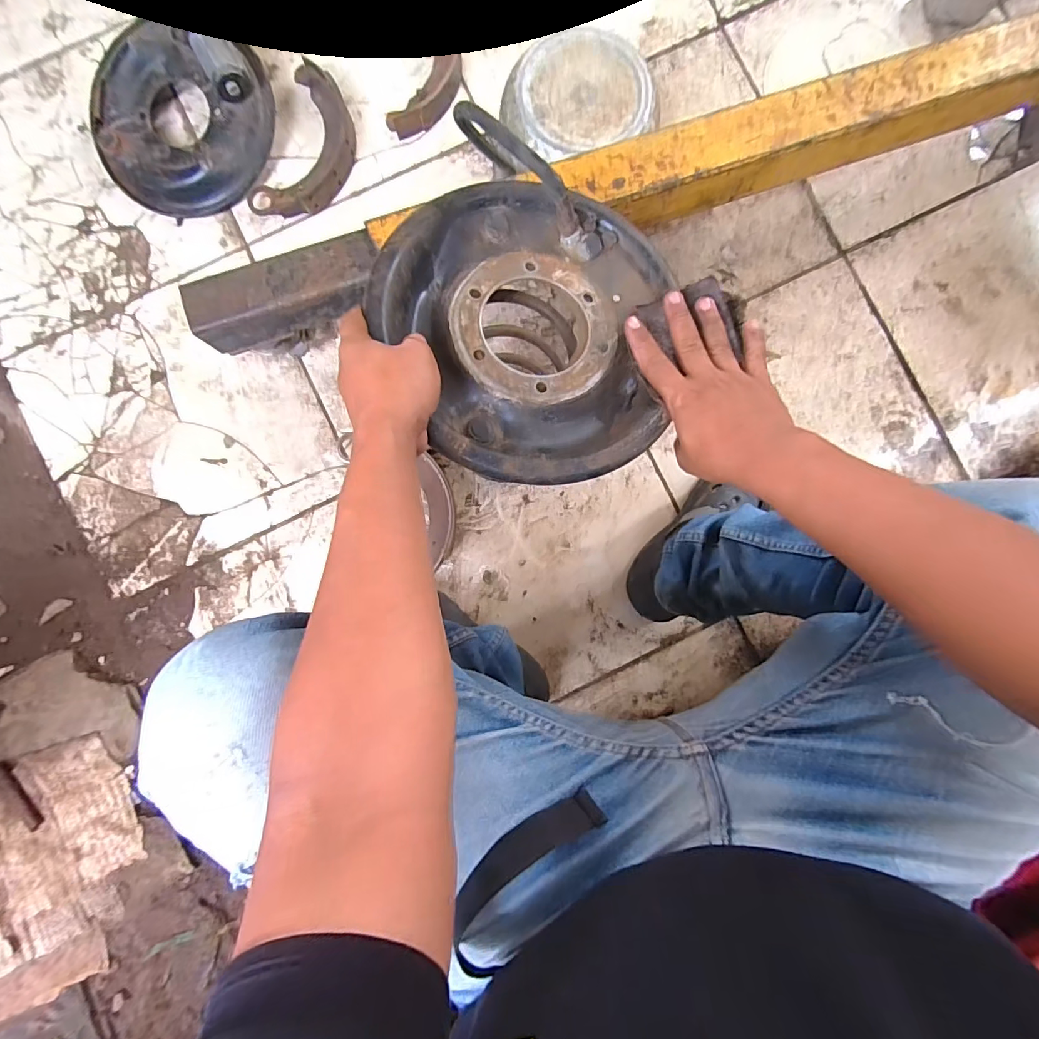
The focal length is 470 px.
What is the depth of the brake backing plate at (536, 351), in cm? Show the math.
Edges: (365, 287), (671, 287)
True size across the view: about 25.1 cm
Apparent size = 671 - 365 = 306 px
Distance = focal length * true size / apparent size = 470 * 25.1 / 306 = 38.6 cm
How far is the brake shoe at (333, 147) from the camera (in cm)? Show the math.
Edges: (315, 63), (258, 215)
True size across the view: about 24.0 cm
Apparent size = sqrt((315 - 258)^2 + (215 - 63)^2) = 162 px
Distance = focal length * true size / apparent size = 470 * 24.0 / 162 = 69.6 cm
